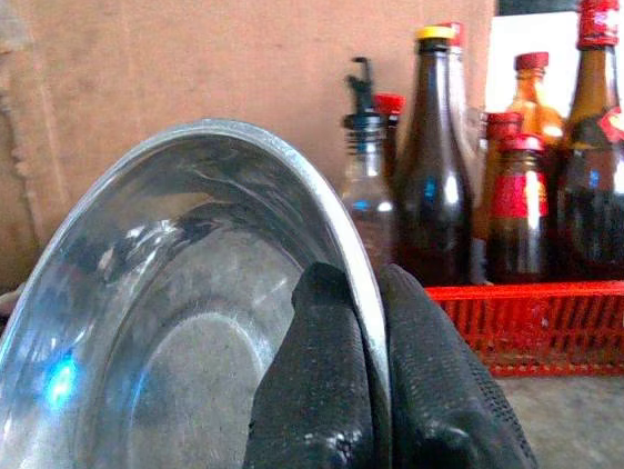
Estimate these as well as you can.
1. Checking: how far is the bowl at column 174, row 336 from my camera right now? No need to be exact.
approx. 6 inches
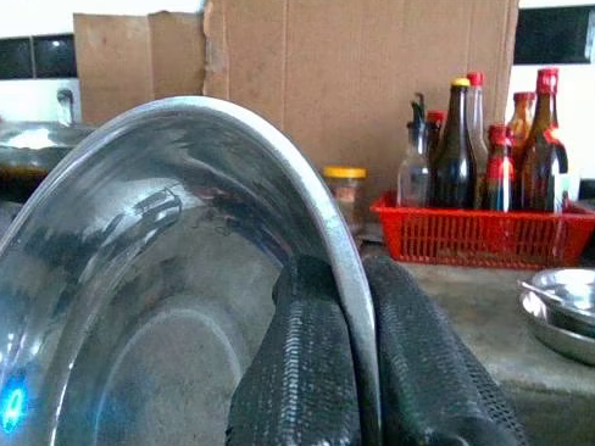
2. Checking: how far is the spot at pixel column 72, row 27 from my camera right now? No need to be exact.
approx. 42 inches
